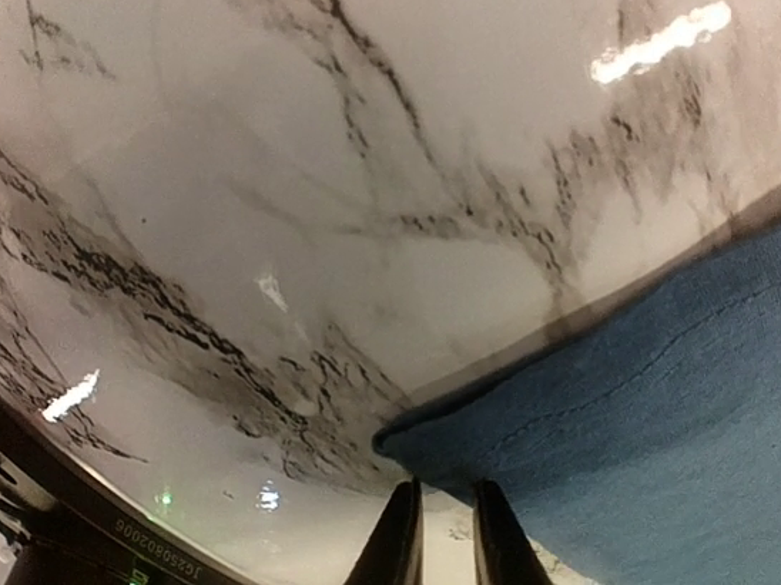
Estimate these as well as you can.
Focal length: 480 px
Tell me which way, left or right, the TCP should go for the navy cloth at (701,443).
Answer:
right
